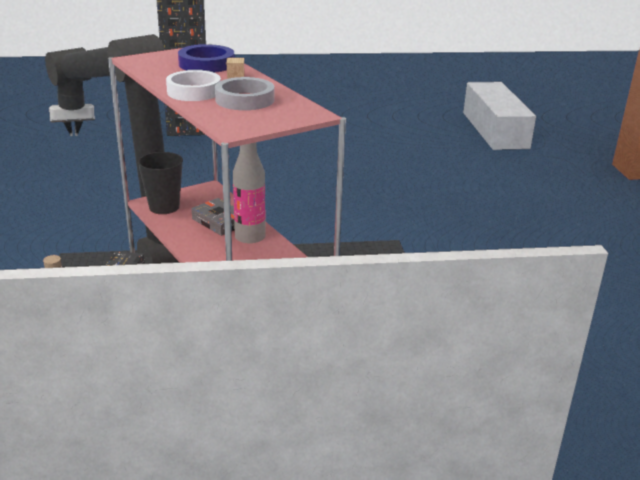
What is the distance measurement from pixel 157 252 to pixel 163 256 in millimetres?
18

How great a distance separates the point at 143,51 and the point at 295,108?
1.735 ft

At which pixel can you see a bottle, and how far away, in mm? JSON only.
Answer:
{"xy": [249, 195], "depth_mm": 1431}

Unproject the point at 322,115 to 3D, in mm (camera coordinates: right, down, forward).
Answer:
(4, -201, 1232)

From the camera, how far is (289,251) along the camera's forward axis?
1.460 meters

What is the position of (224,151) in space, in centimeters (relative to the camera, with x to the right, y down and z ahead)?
(-14.0, -13.0, 112.2)

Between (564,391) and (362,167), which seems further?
(362,167)

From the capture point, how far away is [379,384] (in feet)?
3.458

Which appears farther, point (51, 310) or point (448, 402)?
point (448, 402)

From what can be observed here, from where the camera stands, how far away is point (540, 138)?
178.19 inches

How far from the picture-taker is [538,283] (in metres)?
1.001

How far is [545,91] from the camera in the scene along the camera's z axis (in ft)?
17.323

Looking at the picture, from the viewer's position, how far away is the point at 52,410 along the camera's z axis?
100.7 centimetres

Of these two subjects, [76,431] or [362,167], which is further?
[362,167]

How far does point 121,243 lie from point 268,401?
7.998ft

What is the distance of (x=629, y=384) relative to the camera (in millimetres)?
2606

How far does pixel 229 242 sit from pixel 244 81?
29.6 cm

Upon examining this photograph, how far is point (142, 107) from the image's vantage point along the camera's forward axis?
5.485 ft
